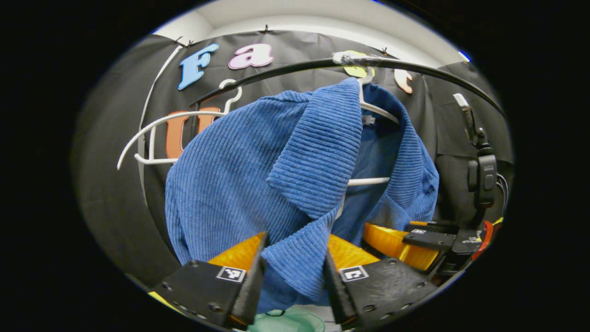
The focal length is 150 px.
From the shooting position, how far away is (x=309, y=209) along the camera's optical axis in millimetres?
90

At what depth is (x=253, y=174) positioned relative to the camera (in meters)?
0.110

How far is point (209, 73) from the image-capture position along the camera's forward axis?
0.458m

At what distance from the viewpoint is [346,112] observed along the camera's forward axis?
9.1 cm

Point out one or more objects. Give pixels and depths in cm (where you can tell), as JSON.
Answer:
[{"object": "dark curved rail", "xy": [415, 67]}, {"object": "blue ribbed garment", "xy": [258, 175], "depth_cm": 11.1}, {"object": "white hanger", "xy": [375, 110]}]

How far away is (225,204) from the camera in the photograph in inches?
4.21

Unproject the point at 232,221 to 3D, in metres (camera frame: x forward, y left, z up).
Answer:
(0.109, 0.053, -0.049)

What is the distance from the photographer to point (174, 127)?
458 millimetres

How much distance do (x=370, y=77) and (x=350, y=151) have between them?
125 millimetres

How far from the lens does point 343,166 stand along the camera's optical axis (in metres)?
0.090

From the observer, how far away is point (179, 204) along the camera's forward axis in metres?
0.093

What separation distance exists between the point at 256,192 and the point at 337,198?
0.061 m

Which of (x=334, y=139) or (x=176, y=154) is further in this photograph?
(x=176, y=154)

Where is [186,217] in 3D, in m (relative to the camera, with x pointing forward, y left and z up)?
(0.093, 0.091, -0.045)

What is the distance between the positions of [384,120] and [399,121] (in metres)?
0.019

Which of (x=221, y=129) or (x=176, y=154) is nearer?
(x=221, y=129)

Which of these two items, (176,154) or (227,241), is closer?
(227,241)

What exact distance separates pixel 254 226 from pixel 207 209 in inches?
1.72
